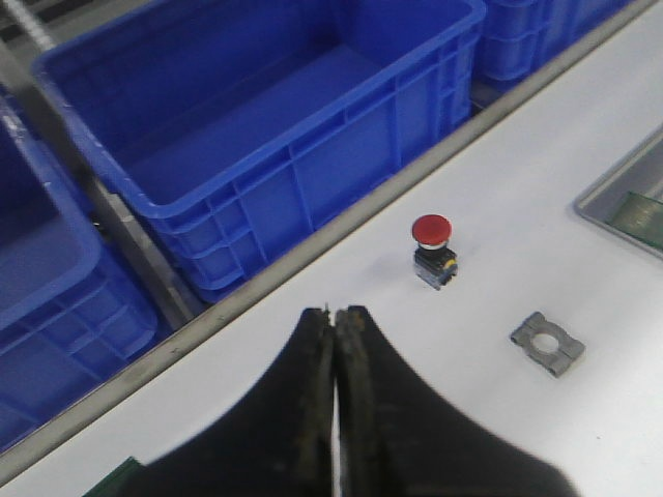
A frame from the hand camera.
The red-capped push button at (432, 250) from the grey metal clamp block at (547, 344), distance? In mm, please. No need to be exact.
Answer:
Around 133 millimetres
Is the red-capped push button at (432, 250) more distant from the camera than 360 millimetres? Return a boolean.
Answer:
True
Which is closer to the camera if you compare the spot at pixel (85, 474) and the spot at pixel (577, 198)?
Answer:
The spot at pixel (85, 474)
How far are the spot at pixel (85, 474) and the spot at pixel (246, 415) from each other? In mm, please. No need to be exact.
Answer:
Around 504 millimetres
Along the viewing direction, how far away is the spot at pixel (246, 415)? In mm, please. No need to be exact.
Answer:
Around 72 millimetres
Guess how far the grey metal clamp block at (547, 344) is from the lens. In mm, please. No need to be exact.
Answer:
Around 465 millimetres
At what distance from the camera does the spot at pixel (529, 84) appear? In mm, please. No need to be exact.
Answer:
Around 696 millimetres
